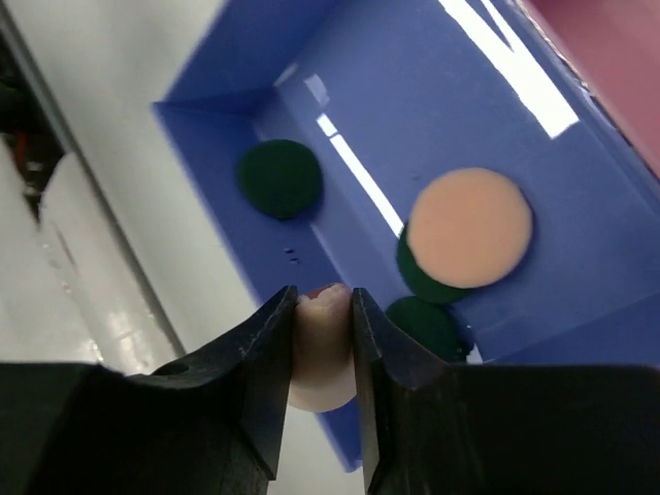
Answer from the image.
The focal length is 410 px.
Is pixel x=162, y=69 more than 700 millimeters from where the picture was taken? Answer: Nope
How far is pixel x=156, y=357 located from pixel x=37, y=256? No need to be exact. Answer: Roughly 254 millimeters
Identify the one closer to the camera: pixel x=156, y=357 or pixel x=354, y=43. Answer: Pixel x=354, y=43
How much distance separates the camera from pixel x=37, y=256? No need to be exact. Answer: Roughly 509 millimeters
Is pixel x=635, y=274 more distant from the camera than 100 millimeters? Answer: Yep
